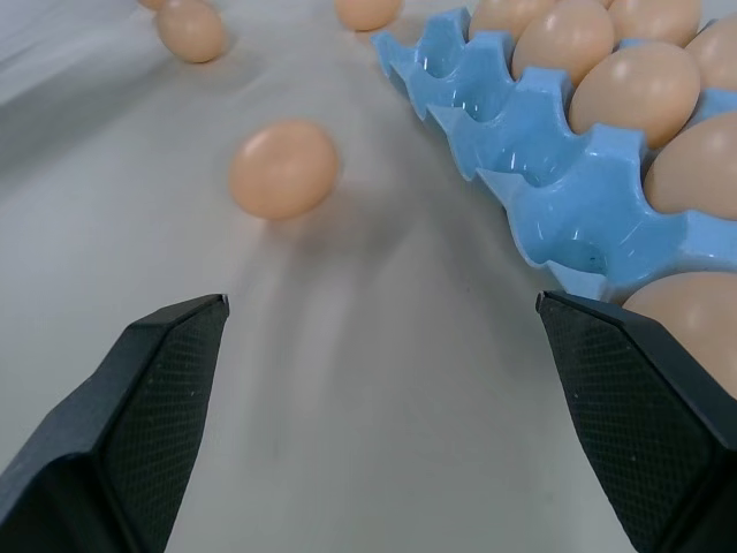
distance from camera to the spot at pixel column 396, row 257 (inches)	7.4
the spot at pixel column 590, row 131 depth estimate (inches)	6.8
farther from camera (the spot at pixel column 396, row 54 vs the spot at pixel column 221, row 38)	spot at pixel column 221, row 38
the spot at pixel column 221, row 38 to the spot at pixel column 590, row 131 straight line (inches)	10.1
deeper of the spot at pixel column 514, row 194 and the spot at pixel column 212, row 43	spot at pixel column 212, row 43
